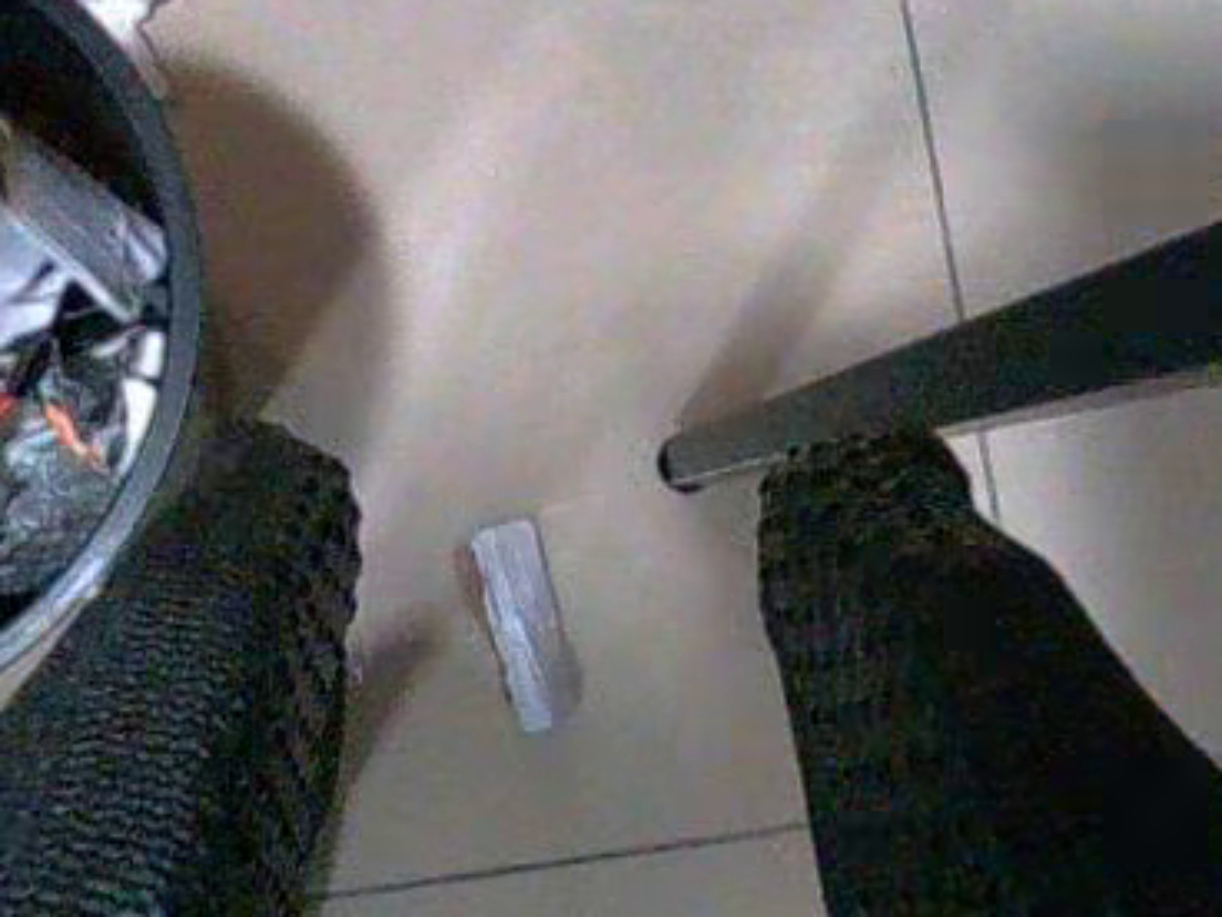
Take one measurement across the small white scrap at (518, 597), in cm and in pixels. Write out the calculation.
Actual size ≈ 9.5 cm
Endpoints: (496, 525), (557, 725)
Size in pixels = √((557 − 496)² + (725 − 525)²) = 209 px
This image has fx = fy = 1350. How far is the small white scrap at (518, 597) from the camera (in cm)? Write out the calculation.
Distance from the camera = focal length × actual size ÷ size in pixels = 1350 × 9.5 ÷ 209 = 61.4 cm
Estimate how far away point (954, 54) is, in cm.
64.9
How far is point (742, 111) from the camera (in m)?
0.640
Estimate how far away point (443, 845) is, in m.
0.593
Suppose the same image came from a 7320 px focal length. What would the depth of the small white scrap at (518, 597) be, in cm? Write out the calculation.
Distance from the camera = focal length × actual size ÷ size in pixels = 7320 × 9.5 ÷ 209 = 332.7 cm
